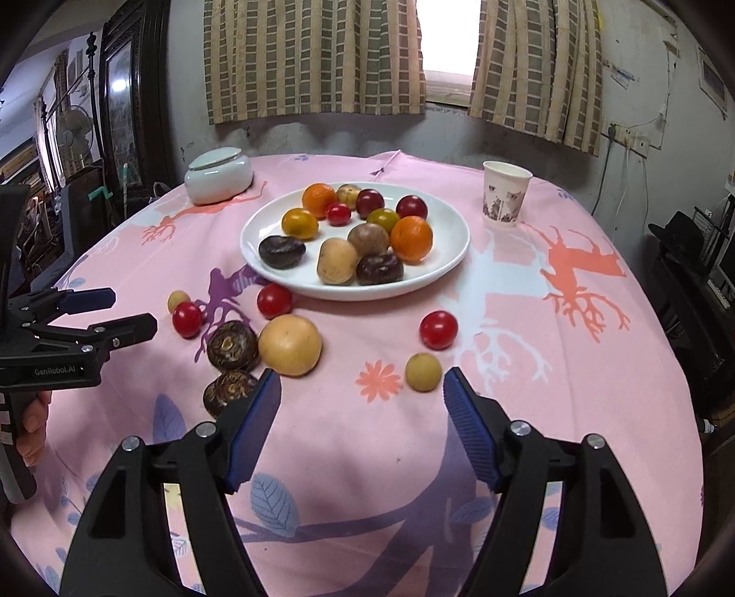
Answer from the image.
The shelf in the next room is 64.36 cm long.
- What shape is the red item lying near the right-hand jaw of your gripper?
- Round, slightly oval
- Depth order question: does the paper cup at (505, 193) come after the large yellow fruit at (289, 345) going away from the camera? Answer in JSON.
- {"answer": true}
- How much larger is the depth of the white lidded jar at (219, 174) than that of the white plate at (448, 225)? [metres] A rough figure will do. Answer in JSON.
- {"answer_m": 0.09}
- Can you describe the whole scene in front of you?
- I see a table with a pink, plant-patterned cloth, holding a white plate of assorted fruit and other round items, with more pieces scattered in front of it. A lidded jar and a paper cup stand towards the back, and there is a curtained window behind the table. My gripper is open at the bottom of the view, and another black gripper held by a hand reaches in from the left.
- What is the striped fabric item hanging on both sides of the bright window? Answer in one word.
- Curtains
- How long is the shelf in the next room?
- The shelf in the next room is 64.36 cm long.
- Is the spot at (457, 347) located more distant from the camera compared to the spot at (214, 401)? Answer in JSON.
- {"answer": true}
